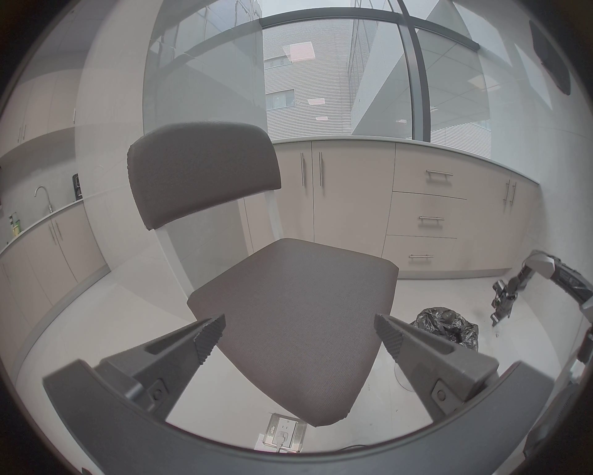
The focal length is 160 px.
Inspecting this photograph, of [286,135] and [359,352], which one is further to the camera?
[286,135]

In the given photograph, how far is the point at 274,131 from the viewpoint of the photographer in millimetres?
1266

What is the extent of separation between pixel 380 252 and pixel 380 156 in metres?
0.484

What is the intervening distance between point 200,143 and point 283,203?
0.541 meters

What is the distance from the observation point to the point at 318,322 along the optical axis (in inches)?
9.11

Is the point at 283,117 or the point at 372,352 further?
the point at 283,117

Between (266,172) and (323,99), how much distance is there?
1.190 metres

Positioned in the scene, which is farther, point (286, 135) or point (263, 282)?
point (286, 135)

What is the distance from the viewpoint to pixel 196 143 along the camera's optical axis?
271 mm

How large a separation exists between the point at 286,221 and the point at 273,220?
0.995 ft

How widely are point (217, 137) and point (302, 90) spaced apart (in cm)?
129.7

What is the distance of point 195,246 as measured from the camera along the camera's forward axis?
0.571 metres

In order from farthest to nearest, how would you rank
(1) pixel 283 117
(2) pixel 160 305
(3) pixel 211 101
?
(1) pixel 283 117 > (2) pixel 160 305 > (3) pixel 211 101

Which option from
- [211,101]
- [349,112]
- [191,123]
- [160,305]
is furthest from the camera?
[349,112]

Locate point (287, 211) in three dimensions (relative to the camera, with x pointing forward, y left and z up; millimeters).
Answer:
(815, 44, 133)

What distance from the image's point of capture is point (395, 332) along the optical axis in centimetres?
6.9

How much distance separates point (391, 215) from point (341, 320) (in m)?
0.662

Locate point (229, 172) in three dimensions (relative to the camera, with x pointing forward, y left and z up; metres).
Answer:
(0.344, 0.155, 0.153)

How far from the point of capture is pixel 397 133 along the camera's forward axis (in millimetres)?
947

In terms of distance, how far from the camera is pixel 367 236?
2.562 ft

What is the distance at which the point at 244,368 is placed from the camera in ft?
0.576

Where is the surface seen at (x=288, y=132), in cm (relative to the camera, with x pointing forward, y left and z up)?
(126.0, 7.0, 92.7)

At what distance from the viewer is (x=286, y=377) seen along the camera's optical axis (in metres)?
0.159
